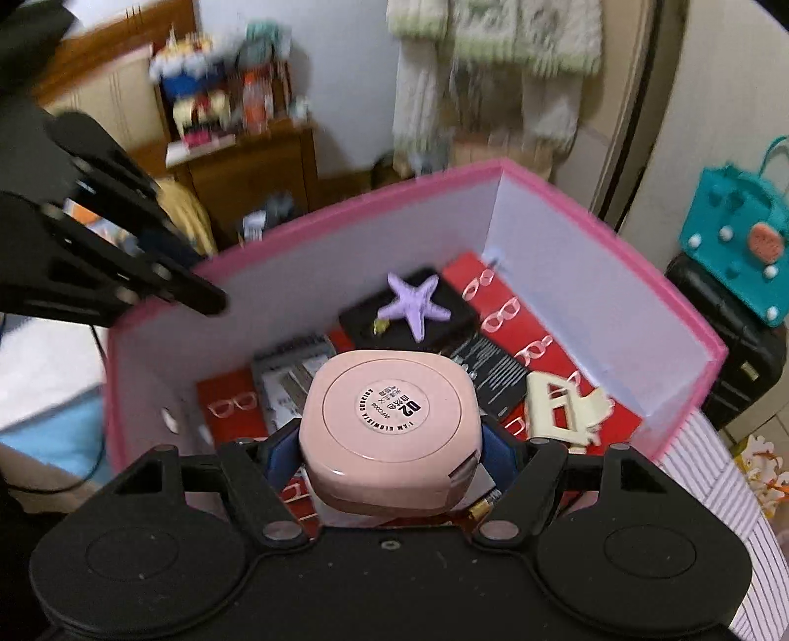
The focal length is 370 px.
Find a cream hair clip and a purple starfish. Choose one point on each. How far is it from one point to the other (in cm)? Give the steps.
Cream hair clip: pixel (561, 410), depth ≈ 20.2 cm
Purple starfish: pixel (412, 302), depth ≈ 26.6 cm
Difference across the image ≈ 11.1 cm
Depth difference = 26.6 − 20.2 = 6.4 cm
Straight-line distance = √(difference across the image² + depth difference²) = √(11.1² + 6.4²) = 12.8 cm
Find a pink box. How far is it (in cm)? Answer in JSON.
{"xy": [345, 208], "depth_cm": 21.6}
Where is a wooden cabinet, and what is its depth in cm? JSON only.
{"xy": [246, 167], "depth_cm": 92.4}
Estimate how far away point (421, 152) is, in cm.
91.3
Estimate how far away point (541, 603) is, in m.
0.039
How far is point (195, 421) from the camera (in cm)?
22.7
